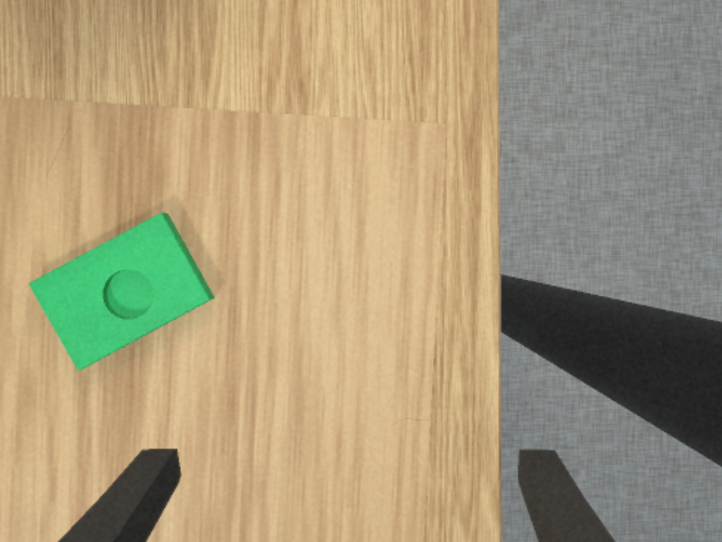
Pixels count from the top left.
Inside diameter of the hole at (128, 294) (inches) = 1
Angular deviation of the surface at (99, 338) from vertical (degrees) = 90
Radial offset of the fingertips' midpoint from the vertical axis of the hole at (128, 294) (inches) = 4
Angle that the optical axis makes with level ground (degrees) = 87
